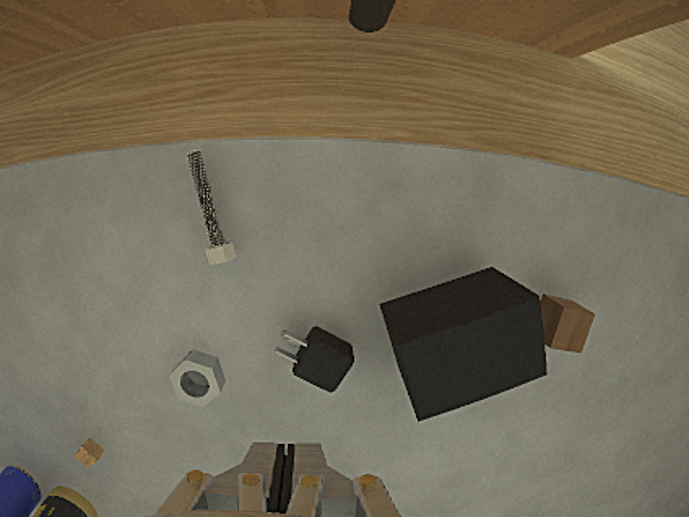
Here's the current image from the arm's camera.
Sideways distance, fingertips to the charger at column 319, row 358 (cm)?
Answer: Right 1.0 centimetres
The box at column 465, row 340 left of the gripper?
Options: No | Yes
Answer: No
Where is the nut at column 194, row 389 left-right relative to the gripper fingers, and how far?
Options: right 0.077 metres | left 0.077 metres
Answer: left 0.077 metres
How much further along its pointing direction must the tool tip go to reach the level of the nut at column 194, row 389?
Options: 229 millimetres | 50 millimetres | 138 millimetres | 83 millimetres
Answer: 138 millimetres
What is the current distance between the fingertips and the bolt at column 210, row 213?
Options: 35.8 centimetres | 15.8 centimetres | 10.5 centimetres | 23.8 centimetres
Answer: 15.8 centimetres
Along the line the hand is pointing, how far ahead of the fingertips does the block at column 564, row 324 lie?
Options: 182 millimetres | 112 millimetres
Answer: 112 millimetres
